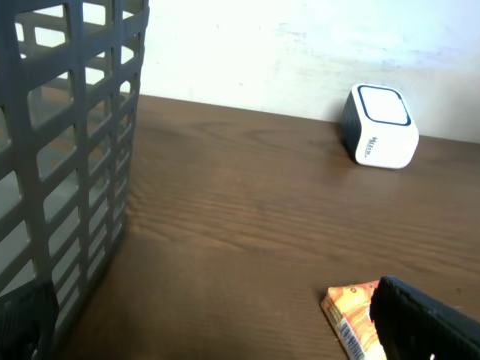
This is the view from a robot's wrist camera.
How far forward along the tool axis does the small white box-shaped scanner @ [381, 134] sit relative to the gripper's fingertips?
=> ~37.3 centimeters.
Test item: indicate whether the small white box-shaped scanner @ [381, 134] is located left or right of the gripper.
=> Right.
